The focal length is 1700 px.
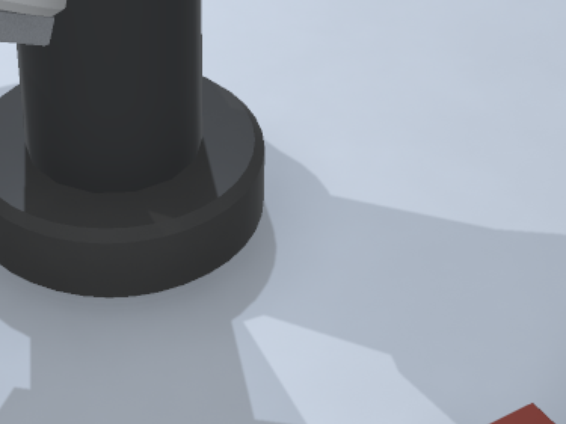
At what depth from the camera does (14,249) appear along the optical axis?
0.657 m

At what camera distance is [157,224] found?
0.643 metres

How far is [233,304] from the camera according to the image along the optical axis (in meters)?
0.661

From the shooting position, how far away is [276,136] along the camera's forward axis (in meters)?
0.746

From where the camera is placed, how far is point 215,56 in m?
0.794

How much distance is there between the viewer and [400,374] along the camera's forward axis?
0.633m

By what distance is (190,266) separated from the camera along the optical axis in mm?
659
